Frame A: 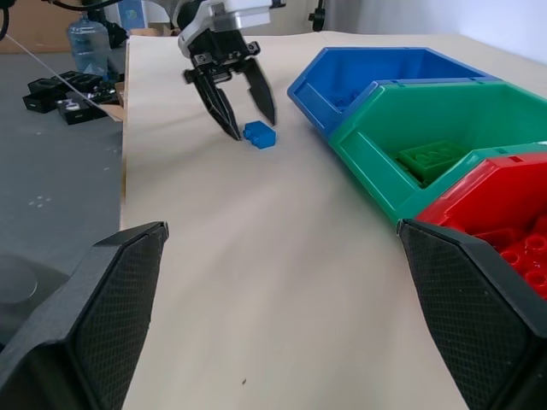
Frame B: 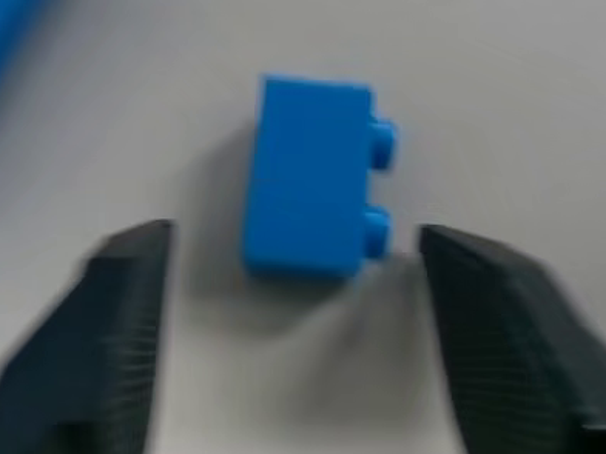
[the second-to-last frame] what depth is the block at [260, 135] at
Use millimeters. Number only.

339

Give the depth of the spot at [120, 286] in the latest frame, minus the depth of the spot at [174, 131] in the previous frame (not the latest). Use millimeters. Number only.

-286

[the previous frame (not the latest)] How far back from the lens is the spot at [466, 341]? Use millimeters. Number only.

71

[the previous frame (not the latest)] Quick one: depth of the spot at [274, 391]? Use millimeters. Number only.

163

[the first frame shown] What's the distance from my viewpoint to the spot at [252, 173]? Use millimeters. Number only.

308

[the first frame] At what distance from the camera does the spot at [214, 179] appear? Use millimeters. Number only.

299

